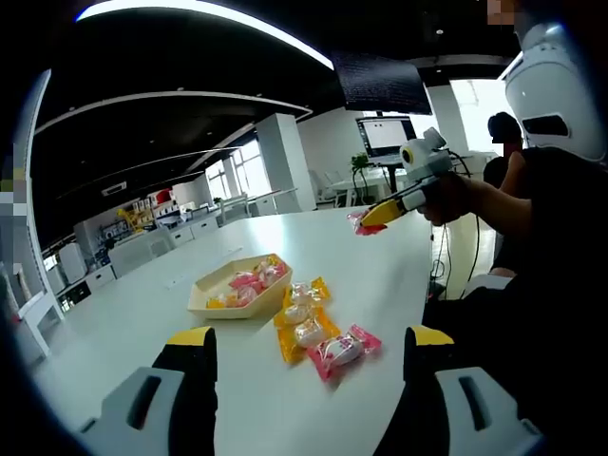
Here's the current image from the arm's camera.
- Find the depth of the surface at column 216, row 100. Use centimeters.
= 264.3
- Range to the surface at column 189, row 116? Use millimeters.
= 2752
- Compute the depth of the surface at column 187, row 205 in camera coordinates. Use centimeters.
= 558.9
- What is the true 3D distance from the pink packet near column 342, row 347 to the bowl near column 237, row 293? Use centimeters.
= 19.9
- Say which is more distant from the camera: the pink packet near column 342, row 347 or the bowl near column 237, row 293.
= bowl
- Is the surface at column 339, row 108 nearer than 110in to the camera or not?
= Nope.
